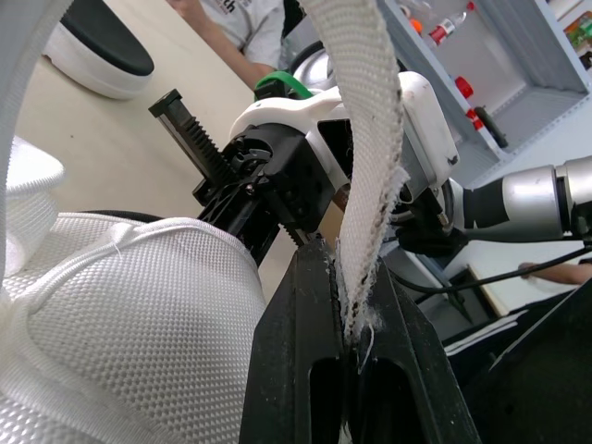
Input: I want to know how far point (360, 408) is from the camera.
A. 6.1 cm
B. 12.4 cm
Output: A
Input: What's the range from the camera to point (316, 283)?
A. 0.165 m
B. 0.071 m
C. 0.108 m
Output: B
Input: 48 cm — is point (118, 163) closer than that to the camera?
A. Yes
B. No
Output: A
